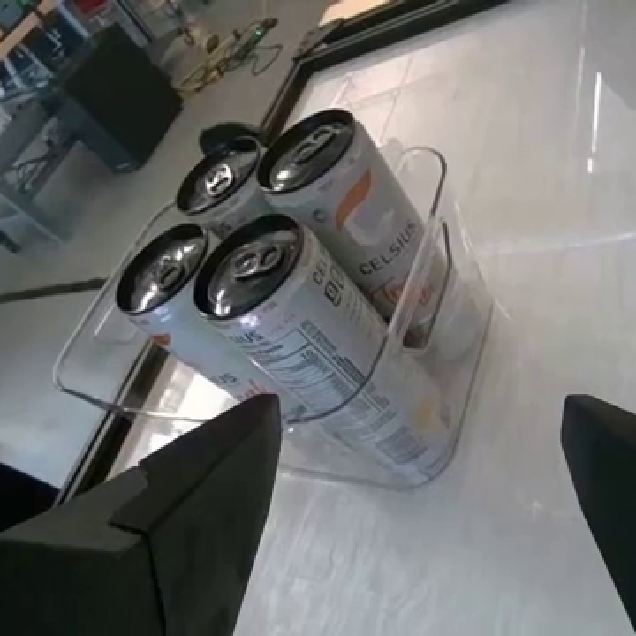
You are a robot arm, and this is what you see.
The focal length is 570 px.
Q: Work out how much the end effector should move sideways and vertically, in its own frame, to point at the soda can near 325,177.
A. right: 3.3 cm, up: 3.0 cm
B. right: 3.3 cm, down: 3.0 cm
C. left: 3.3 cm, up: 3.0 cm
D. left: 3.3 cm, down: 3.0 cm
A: C. left: 3.3 cm, up: 3.0 cm
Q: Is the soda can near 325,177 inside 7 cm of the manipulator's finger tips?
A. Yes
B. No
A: B. No
